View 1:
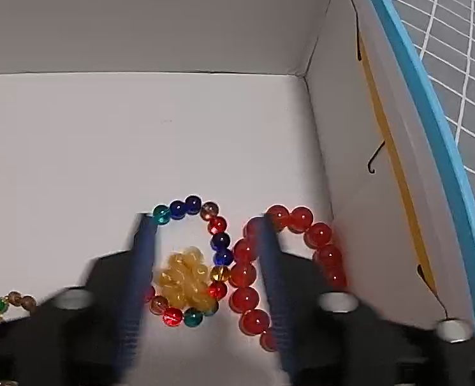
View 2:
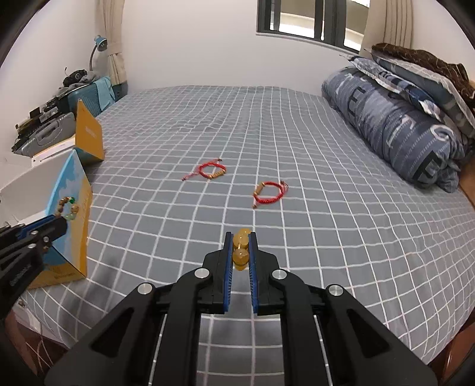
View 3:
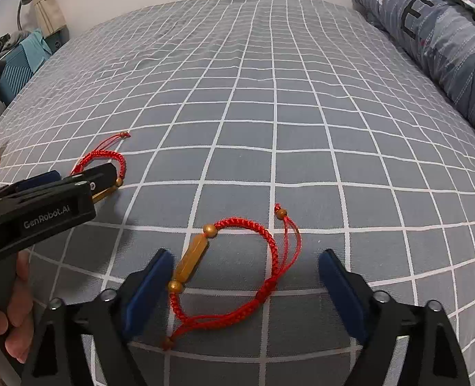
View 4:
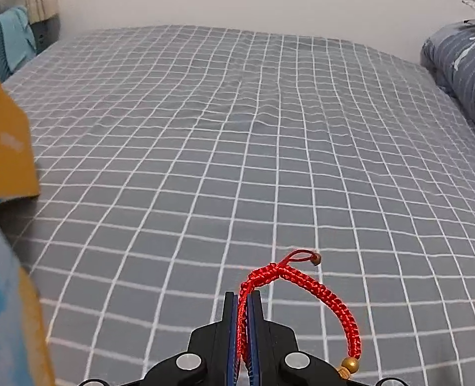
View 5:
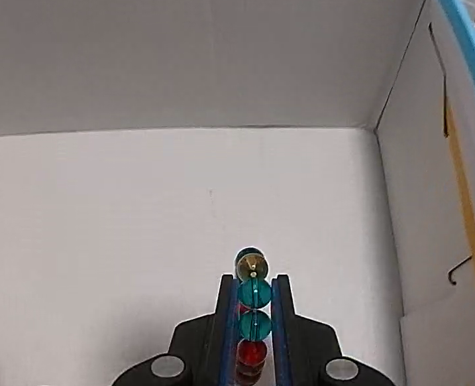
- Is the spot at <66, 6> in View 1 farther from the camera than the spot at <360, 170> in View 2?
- no
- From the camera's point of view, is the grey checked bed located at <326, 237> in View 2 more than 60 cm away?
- no
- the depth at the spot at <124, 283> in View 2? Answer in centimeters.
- roughly 19.7 cm
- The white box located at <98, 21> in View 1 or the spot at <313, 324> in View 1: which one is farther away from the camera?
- the white box located at <98, 21> in View 1
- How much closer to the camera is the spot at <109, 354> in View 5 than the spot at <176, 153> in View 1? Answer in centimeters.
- 5.5 cm
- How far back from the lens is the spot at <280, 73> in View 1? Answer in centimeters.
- roughly 27.5 cm
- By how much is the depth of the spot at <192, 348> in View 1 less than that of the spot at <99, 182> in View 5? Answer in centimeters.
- 3.6 cm
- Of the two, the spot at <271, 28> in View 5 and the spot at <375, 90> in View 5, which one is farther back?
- the spot at <375, 90> in View 5
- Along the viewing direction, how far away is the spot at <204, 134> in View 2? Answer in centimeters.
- roughly 59.0 cm
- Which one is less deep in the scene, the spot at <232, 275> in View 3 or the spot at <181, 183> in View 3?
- the spot at <232, 275> in View 3
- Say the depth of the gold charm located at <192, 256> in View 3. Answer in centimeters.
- roughly 11.1 cm
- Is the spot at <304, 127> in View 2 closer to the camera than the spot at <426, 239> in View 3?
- no
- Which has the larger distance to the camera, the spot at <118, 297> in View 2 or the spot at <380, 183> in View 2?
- the spot at <380, 183> in View 2
